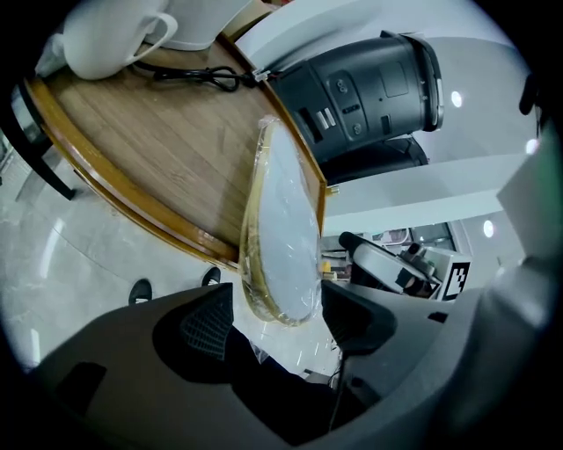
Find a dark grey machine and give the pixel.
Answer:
[370, 89]

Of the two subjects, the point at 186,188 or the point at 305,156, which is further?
the point at 305,156

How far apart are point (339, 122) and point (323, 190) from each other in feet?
1.643

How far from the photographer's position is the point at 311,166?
322mm

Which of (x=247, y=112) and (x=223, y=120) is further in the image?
(x=247, y=112)

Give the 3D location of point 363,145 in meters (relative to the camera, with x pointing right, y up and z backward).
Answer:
(0.481, 0.436, -0.627)

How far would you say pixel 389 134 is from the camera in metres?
0.519

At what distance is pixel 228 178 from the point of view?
13.4 centimetres

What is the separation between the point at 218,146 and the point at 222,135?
0.017 meters

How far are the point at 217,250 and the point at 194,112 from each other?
0.486 feet

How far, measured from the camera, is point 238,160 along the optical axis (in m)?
0.147

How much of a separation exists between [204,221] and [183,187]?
35 mm

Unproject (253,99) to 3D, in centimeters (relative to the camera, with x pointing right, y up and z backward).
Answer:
(-4.4, 20.8, -17.8)

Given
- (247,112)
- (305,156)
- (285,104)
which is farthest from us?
(285,104)

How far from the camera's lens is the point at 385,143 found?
0.790m

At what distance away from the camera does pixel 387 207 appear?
1.658 ft

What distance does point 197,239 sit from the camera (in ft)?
0.311

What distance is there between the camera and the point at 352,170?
0.876 metres
